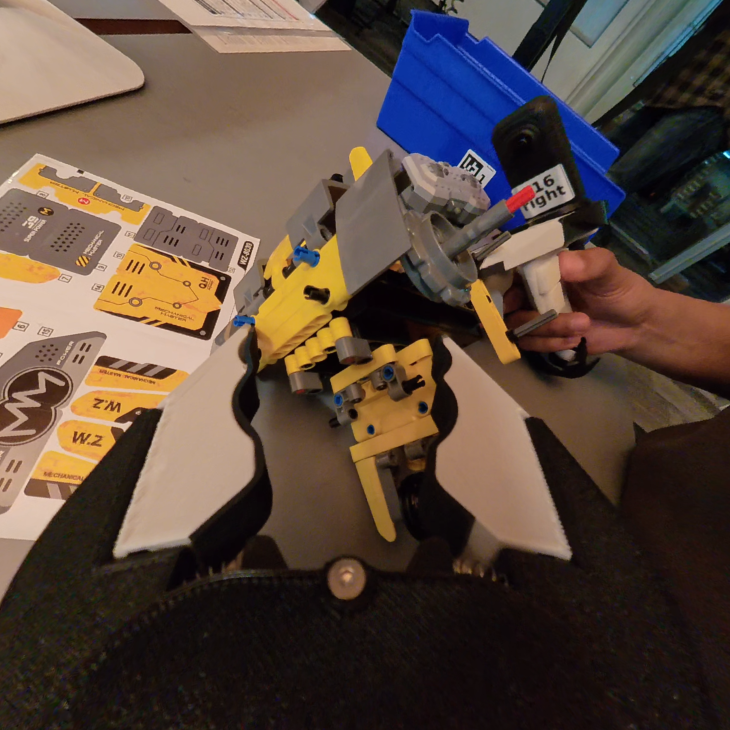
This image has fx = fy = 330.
Compute the norm of the vector from the blue bin located at 462,99 to the model located at 342,279. My estimate is 14.0 in.
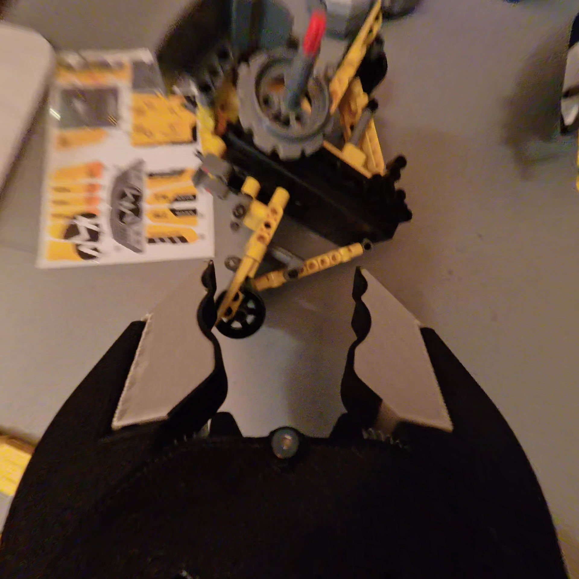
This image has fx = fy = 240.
Compute the norm of the vector from the yellow holed beam located at 260,244 to the small black spoked wheel located at 241,314. My estimate is 1.6 in.
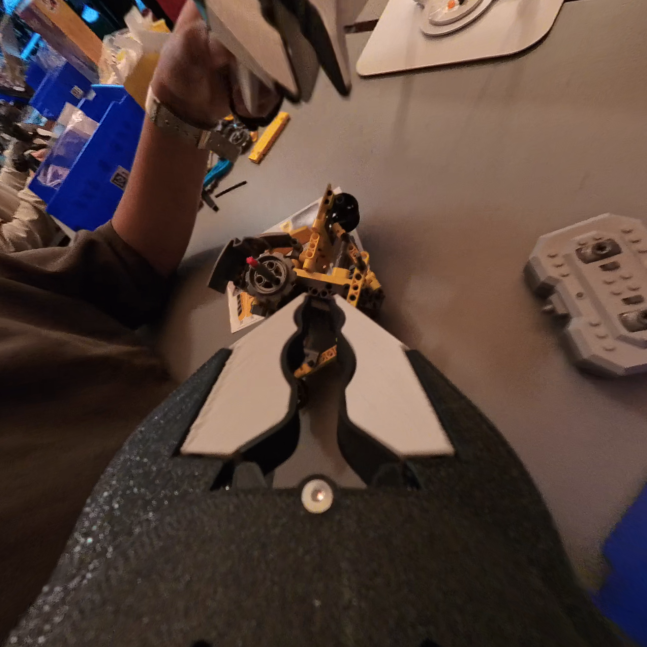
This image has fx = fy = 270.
Compute the norm of the vector from point 616,560 to point 366,135. My estimate is 16.9 in.
